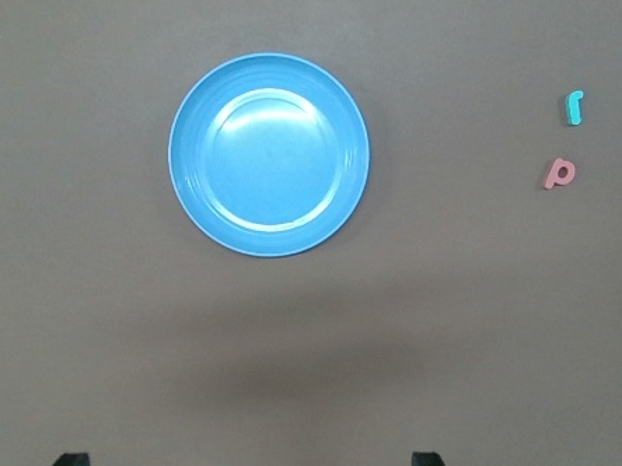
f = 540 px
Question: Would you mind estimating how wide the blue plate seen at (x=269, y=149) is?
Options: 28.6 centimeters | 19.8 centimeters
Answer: 19.8 centimeters

